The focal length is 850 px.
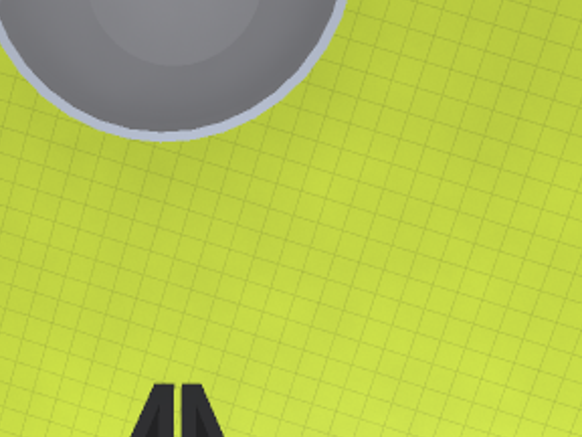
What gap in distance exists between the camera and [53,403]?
0.999 ft

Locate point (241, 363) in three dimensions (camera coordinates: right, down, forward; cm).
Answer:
(-1.8, 5.3, 30.7)

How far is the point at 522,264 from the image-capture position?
30.8 centimetres

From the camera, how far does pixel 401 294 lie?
307 millimetres

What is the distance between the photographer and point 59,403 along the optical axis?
0.999 ft

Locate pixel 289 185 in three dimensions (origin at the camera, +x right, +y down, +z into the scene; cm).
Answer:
(-0.1, -1.2, 30.3)

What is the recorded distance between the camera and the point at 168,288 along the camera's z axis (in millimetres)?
303

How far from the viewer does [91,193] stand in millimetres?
300

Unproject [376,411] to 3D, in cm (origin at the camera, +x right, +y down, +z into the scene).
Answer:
(3.1, 7.0, 31.0)

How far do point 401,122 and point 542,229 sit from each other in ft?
0.203

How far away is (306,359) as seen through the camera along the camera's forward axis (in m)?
0.307

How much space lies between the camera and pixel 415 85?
0.992 ft

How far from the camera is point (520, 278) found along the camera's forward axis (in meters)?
0.309
